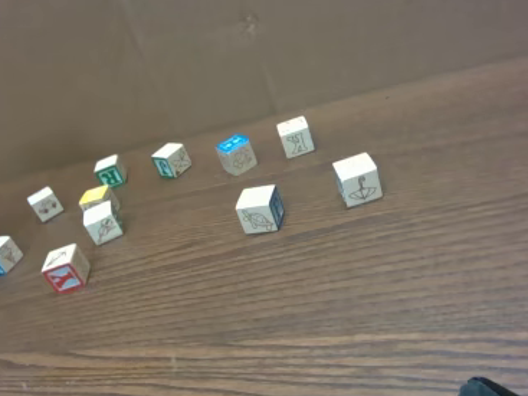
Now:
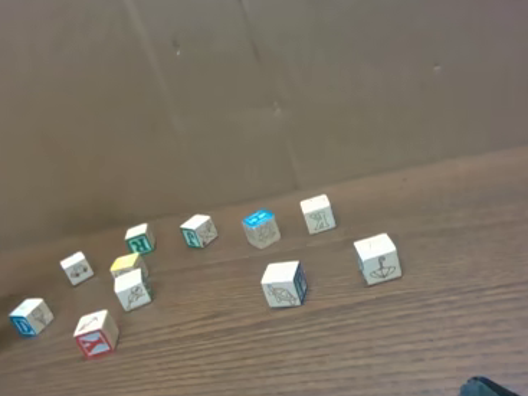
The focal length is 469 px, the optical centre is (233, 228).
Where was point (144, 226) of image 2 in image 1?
[114, 158]
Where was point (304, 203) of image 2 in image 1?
[281, 126]
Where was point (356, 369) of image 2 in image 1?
[334, 292]
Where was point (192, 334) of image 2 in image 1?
[165, 265]
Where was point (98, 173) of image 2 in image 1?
[62, 103]
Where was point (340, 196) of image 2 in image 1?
[319, 117]
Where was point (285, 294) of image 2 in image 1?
[261, 219]
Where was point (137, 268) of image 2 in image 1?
[106, 200]
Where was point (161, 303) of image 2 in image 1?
[133, 235]
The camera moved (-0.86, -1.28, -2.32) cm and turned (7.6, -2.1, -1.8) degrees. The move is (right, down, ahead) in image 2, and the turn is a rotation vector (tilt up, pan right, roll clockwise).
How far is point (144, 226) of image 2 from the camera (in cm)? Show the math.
Same point in image 1: (114, 158)
Lens distortion: small
With the camera's turn undone = (114, 158) rotated by (-7.6, 2.1, 1.8) degrees = (135, 218)
Shift in x = 135 - 144 = -9 px, too small to triangulate
Depth ≈ 62.6 cm
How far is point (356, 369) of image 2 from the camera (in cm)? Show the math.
Same point in image 1: (334, 292)
Lens distortion: small
With the camera's turn undone = (334, 292) rotated by (-7.6, 2.1, 1.8) degrees = (352, 361)
Shift in y = 361 - 369 = -8 px, too small to triangulate
Depth ≈ 33.0 cm
